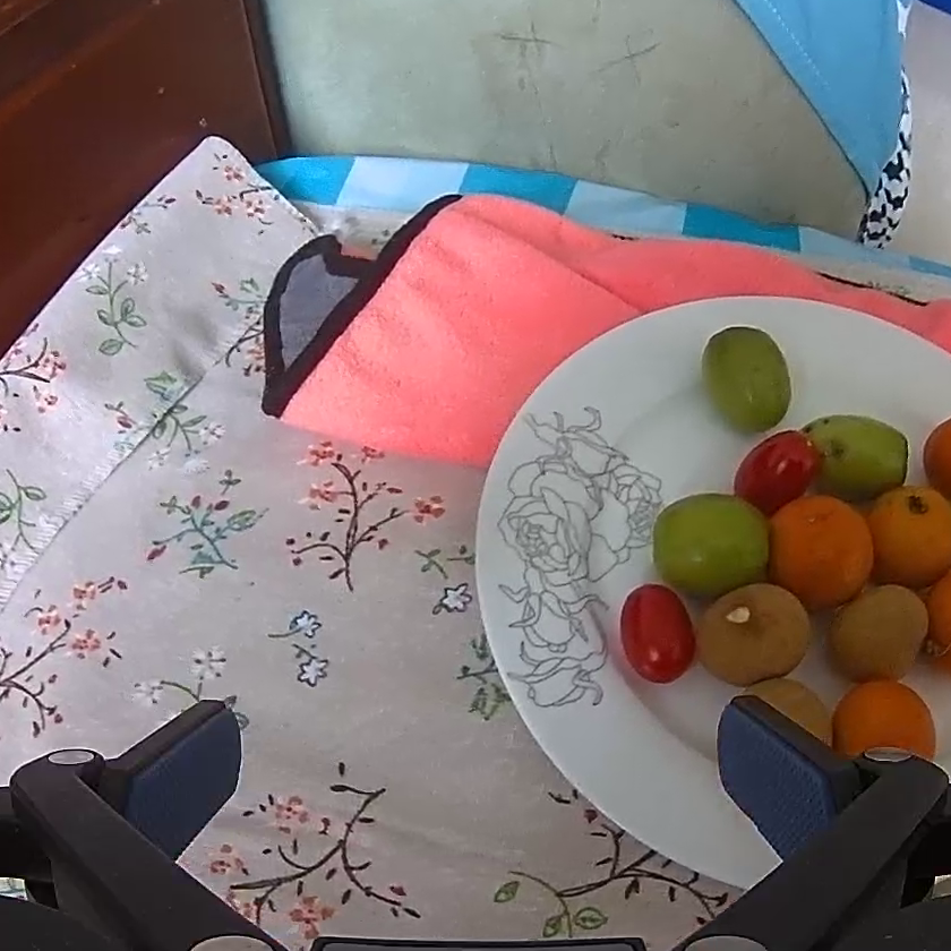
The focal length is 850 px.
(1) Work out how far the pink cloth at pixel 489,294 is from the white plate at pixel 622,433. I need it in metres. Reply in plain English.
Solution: It's about 0.072 m.
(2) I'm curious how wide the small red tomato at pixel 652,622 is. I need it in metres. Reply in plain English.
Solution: Around 0.020 m across.
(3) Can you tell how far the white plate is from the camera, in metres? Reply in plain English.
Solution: Maybe 0.267 m.
